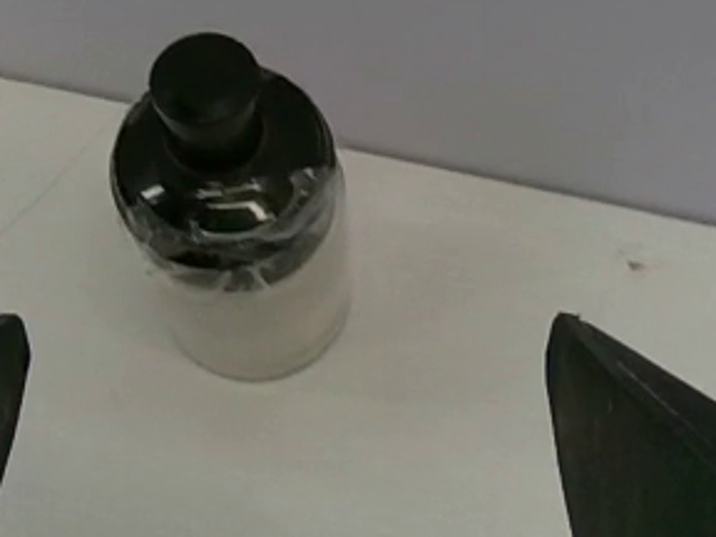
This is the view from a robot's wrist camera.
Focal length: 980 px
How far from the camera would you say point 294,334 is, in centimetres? 30.5 cm
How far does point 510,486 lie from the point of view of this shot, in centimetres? 32.4 cm
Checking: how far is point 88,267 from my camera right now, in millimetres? 350 mm
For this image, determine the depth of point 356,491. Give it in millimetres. 322 mm
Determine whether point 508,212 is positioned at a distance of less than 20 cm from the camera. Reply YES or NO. NO
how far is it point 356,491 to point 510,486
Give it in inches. 2.0 in
